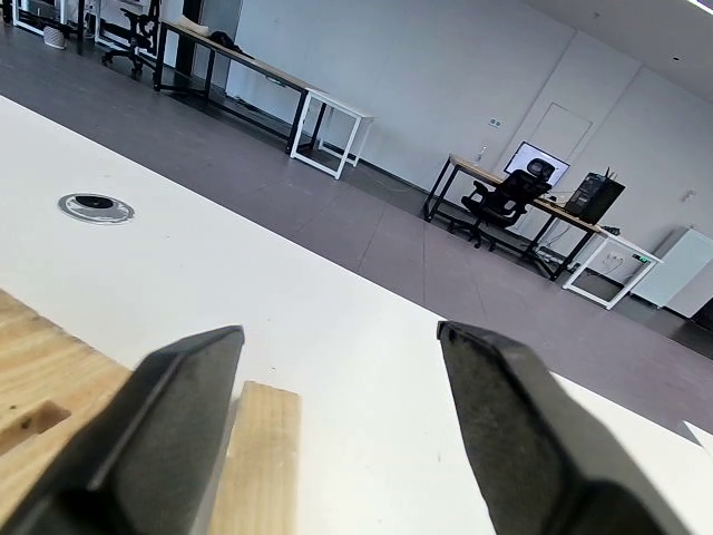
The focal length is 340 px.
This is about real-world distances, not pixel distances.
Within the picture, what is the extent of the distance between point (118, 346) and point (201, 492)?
17.5cm

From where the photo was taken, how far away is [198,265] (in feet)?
0.994

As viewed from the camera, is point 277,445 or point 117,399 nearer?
point 117,399

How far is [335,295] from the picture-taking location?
1.160 feet

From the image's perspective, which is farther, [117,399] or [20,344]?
[20,344]

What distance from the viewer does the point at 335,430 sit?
22.5 centimetres

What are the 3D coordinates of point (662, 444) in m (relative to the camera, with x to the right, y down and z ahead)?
(0.354, 0.177, 0.383)

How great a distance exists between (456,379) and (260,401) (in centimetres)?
12.5

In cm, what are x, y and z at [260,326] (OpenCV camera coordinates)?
(-7.7, 3.0, 27.5)

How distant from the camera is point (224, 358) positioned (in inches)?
3.45

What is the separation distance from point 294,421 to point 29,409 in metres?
0.114

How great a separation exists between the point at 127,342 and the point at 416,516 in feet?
0.673

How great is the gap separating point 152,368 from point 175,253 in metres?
0.271

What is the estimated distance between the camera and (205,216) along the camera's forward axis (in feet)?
1.242

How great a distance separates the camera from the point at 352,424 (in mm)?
234

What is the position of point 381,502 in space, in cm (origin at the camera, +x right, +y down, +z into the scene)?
(1.6, 12.4, 19.7)

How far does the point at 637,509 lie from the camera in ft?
0.152

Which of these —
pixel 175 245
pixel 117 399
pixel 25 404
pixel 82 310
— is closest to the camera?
pixel 117 399

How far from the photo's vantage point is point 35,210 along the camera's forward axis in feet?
0.912

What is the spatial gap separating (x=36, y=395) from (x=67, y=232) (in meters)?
0.182

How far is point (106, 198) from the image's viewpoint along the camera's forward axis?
33.2 cm

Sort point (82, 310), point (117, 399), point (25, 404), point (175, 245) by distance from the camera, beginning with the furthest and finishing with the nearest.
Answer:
point (175, 245) → point (82, 310) → point (25, 404) → point (117, 399)

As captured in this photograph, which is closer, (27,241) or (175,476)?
(175,476)
